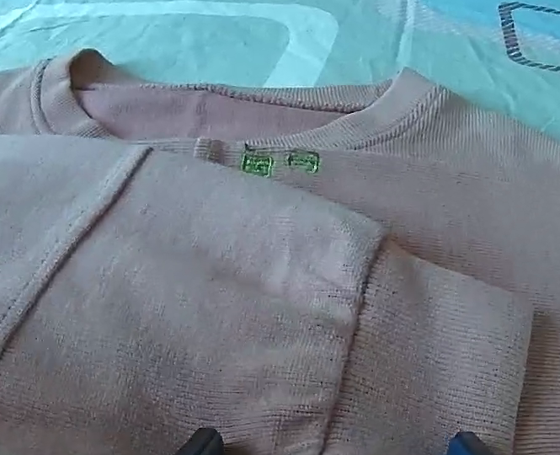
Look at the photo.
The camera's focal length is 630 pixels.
the spot at pixel (71, 339) distance to camera: 6.7 inches.
lens-to-spot at pixel (499, 53) distance: 13.3 inches.
the spot at pixel (275, 428) depth from viewpoint: 5.8 inches.
depth at the spot at pixel (512, 453): 5.8 inches.
